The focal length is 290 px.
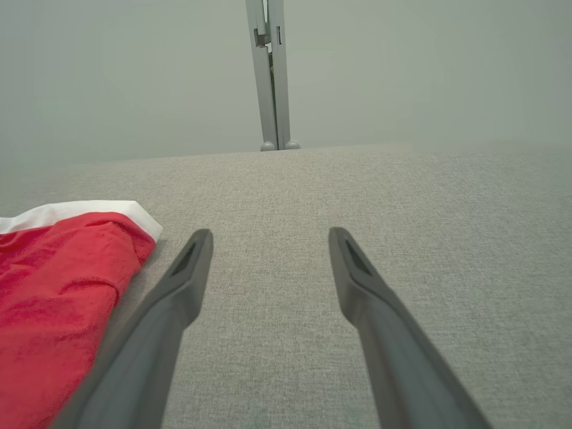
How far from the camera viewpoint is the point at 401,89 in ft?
2.276

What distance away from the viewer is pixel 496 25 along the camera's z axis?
23.98 inches

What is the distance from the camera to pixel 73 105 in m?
0.743

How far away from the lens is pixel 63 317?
6.87 inches

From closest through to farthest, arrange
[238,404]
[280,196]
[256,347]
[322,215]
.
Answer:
[238,404] → [256,347] → [322,215] → [280,196]

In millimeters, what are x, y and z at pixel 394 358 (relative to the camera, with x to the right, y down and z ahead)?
(24, 32, 67)

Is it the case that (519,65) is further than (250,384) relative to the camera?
Yes

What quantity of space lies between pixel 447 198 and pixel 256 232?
0.191m

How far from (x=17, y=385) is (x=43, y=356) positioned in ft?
0.060

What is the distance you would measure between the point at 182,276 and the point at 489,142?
0.475 metres

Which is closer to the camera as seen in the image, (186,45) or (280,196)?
(280,196)

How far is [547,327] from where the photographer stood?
192mm

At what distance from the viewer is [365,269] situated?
0.093m

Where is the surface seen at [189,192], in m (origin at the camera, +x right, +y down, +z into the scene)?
(-0.115, -0.026, 0.342)

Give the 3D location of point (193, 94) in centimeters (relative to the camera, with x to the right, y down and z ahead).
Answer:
(-23.2, -30.4, 72.3)

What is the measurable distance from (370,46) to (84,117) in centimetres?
75.5

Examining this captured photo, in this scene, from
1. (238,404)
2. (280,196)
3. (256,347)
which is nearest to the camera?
(238,404)

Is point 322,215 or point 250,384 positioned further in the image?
point 322,215

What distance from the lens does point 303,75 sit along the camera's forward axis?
2.257ft

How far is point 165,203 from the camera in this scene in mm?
324

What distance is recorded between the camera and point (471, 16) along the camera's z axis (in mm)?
603

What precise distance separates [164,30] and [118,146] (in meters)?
0.354

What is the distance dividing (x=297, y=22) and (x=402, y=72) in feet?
0.844
